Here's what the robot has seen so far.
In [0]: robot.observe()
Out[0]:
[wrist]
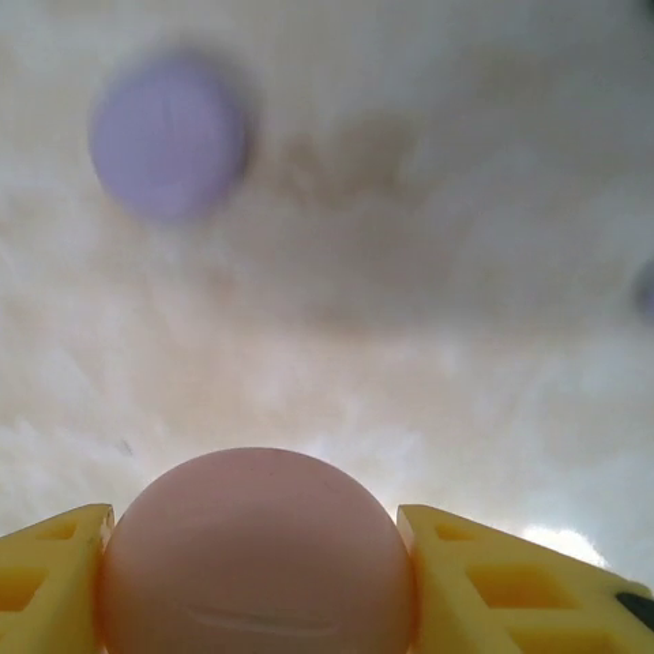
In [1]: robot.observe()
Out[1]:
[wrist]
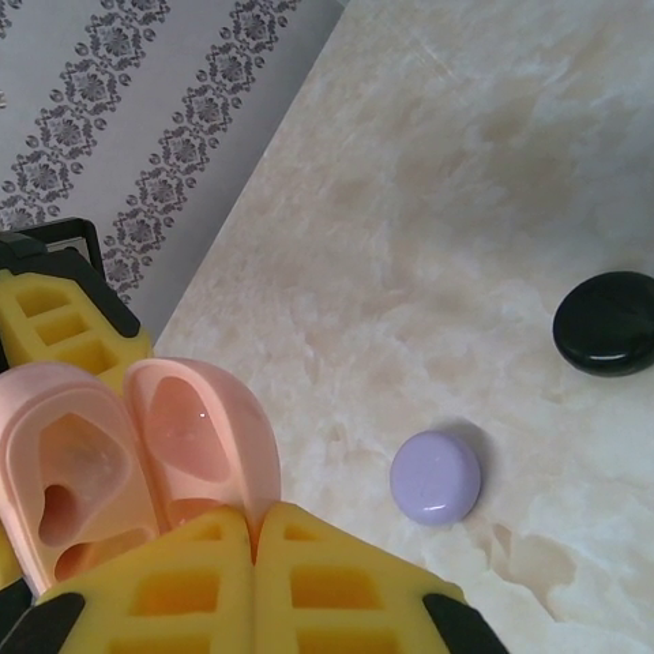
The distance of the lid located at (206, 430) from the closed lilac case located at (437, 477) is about twenty-one centimetres.
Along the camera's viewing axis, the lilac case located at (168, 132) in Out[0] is sixteen centimetres out.
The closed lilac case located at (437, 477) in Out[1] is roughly five centimetres across.
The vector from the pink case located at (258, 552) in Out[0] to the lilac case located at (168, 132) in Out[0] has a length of thirteen centimetres.
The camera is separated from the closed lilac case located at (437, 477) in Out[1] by twenty-seven centimetres.
